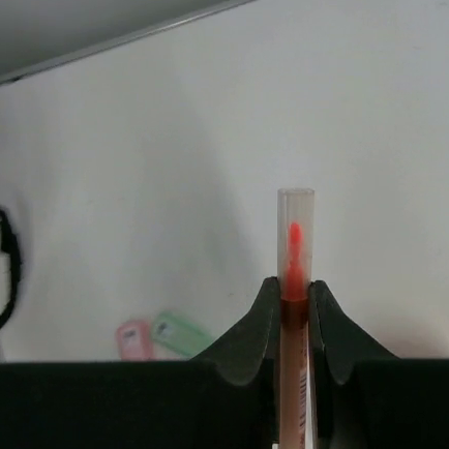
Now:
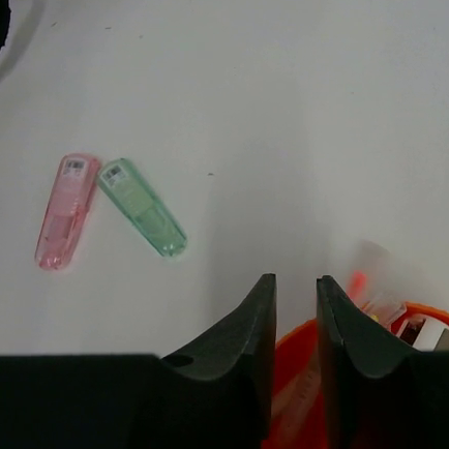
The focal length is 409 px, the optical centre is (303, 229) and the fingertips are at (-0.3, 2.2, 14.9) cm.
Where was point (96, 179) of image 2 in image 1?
[151, 338]
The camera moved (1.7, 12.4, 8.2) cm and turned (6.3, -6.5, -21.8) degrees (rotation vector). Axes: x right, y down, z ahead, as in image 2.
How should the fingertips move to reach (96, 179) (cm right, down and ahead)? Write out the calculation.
In image 1: (151, 338)
Lens distortion: small
With the camera's turn undone = (151, 338) rotated by (-6.3, 6.5, 21.8) degrees = (160, 325)
Disparity in y = 325 - 179 = 146 px
Pixels from centre = 325 - 229 = 96 px
Depth = (focal length * move down - pixels from centre * move ahead) / disparity = (409 * 12.4 - 96 * 8.2) / 146 = (5071.6 - 787.2) / 146 = 4284.4 / 146 = 29.3 cm
Right of the camera ≈ -15.0 cm
Down from the camera ≈ -3.6 cm
Offset = (right, down, depth) - fingertips = (-15.0, -3.6, 29.3) - (-0.3, 2.2, 14.9) = (-14.7, -5.8, 14.4) cm
Would the fingertips close on that exact spot? no
